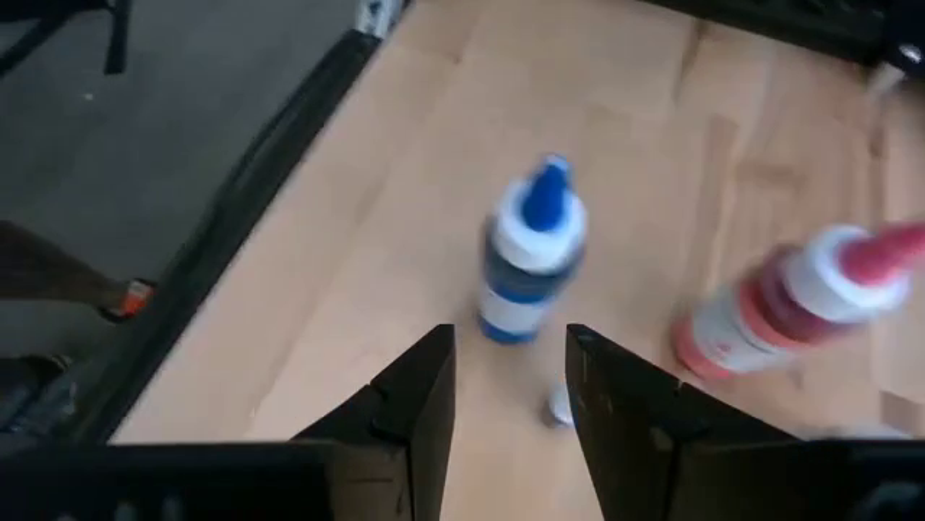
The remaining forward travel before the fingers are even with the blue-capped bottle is 3.8 cm.
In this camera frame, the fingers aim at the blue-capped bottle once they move up.
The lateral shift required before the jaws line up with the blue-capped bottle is 0.9 cm right.
